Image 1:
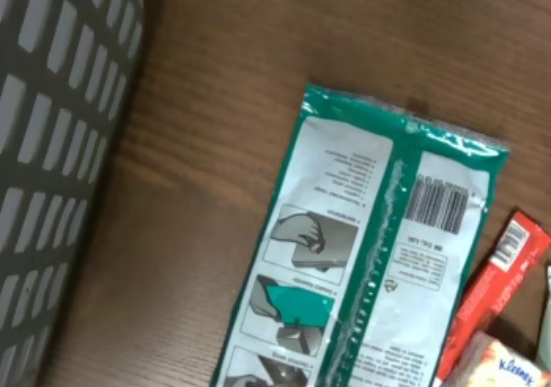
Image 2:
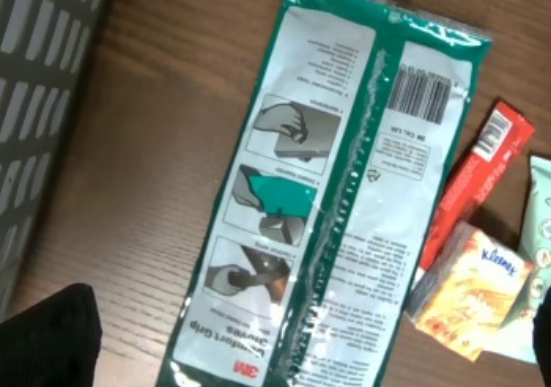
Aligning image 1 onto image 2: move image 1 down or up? up
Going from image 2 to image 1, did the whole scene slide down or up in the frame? down
